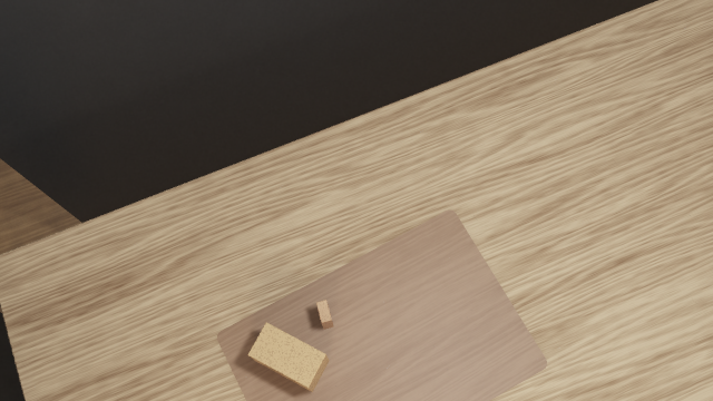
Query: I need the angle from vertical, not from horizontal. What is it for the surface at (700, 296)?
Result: 90 deg
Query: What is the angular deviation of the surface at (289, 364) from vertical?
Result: 90 deg
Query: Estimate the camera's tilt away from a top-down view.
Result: 19 deg
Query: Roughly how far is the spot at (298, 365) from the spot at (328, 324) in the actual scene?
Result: 3.1 inches
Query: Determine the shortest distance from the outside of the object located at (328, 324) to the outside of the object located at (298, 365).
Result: 1.3 inches
